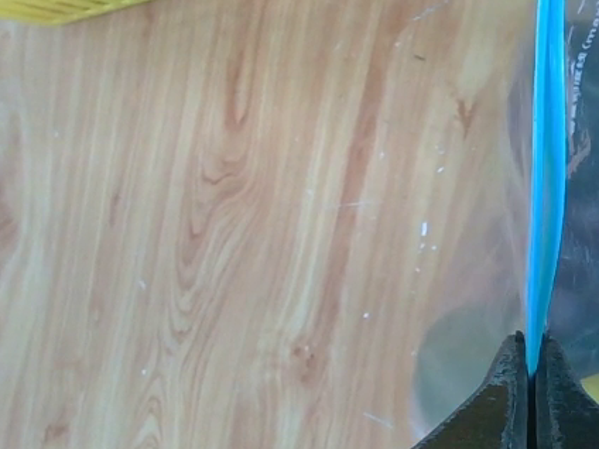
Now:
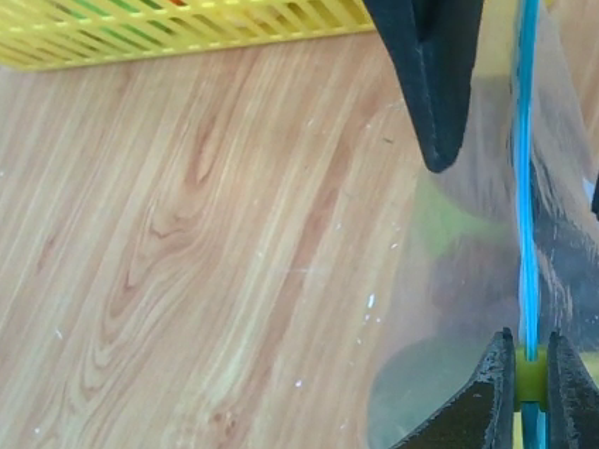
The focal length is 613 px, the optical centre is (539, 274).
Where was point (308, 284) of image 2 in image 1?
[361, 217]
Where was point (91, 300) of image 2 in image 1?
[163, 250]
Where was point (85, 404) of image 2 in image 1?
[179, 346]
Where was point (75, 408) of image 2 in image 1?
[171, 351]
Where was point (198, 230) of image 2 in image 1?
[247, 173]
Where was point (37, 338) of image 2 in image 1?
[124, 289]
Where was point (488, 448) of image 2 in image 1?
on the gripper
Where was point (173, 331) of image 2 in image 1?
[242, 273]
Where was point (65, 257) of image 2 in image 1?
[131, 211]
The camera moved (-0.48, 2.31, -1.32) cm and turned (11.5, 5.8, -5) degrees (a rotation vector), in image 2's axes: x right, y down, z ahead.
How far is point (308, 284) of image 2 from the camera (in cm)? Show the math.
Match in image 1: (361, 217)
Lens distortion: small
Without the rotation = (361, 217) rotated by (-11.5, -5.8, 5) degrees = (292, 322)
Shift in y = 322 - 284 = 38 px
Pixels from centre = 322 - 274 = 48 px
Depth = (focal length * move down - pixels from centre * move ahead) / shift = (613 * 2.31 - 48 * (-1.32)) / 38 = (1416.03 - (-63.36)) / 38 = 1479.39 / 38 = 38.9 cm
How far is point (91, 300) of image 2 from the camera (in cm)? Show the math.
Match in image 1: (163, 250)
Lens distortion: too large to triangulate
Depth by eye: about 40.9 cm
